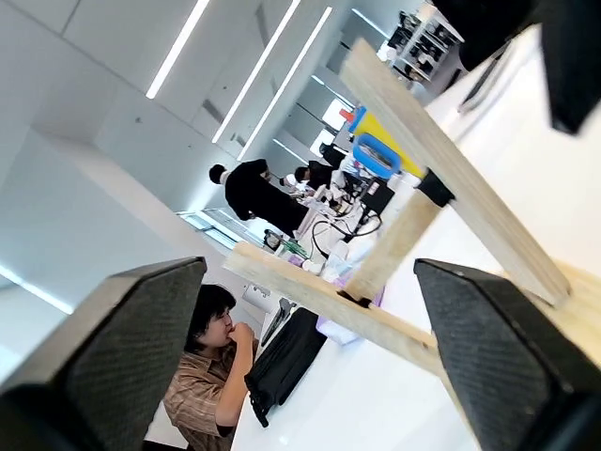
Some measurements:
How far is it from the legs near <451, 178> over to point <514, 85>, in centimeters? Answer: approx 43.0 centimeters
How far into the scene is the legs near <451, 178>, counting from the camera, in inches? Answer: The camera is 5.9 inches from the legs near <451, 178>.
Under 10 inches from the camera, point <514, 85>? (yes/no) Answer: no
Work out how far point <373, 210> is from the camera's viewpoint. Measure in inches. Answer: The camera is 26.6 inches from point <373, 210>.
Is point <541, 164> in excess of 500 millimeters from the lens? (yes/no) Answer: no
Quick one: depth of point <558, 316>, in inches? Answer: It's 6.7 inches away.
